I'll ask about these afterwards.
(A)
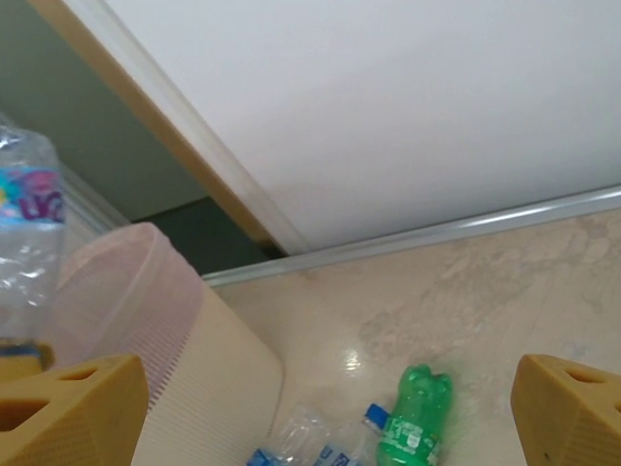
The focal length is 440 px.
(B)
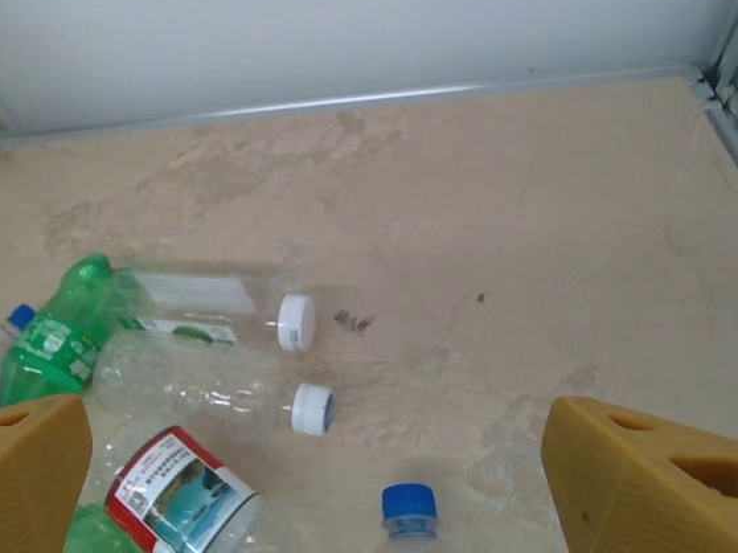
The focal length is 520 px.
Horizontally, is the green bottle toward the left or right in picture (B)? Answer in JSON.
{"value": "left"}

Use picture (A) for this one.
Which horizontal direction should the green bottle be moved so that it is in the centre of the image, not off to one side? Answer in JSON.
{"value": "left"}

